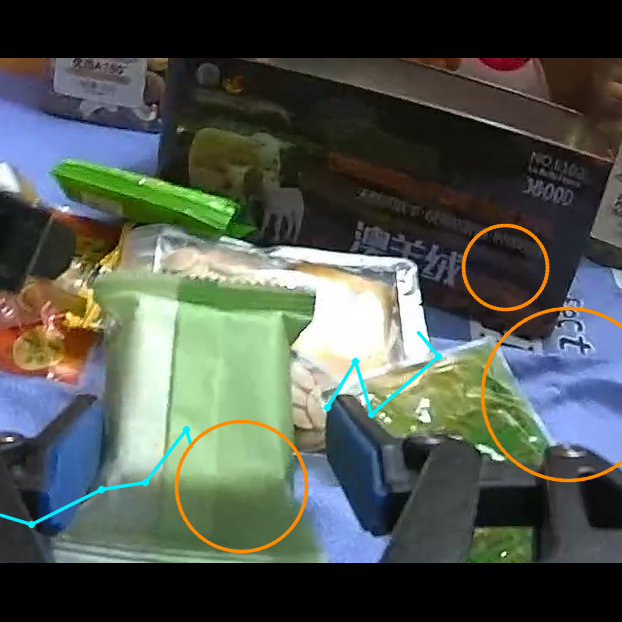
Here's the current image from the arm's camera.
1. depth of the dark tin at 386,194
In this image, the depth of the dark tin at 386,194 is roughly 27.2 centimetres.
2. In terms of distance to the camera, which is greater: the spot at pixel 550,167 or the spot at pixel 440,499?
For the spot at pixel 550,167 versus the spot at pixel 440,499, the deeper object is the spot at pixel 550,167.
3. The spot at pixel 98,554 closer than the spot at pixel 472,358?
Yes
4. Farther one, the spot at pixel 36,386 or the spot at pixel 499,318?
Of the pair the spot at pixel 36,386 and the spot at pixel 499,318, the one farther out is the spot at pixel 499,318.
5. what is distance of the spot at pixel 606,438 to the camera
From the viewpoint of this photo, the spot at pixel 606,438 is 22.5 centimetres away.
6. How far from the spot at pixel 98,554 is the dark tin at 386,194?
The dark tin at 386,194 and the spot at pixel 98,554 sit about 19.8 centimetres from each other.
